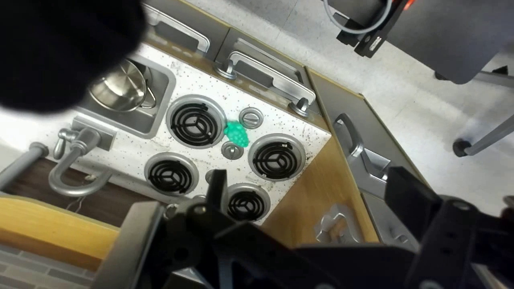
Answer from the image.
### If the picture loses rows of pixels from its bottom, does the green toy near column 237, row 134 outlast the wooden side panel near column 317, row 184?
yes

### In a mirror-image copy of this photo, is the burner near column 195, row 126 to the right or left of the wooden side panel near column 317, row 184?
right

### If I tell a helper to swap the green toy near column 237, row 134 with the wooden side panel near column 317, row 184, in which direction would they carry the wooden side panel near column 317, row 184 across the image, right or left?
left

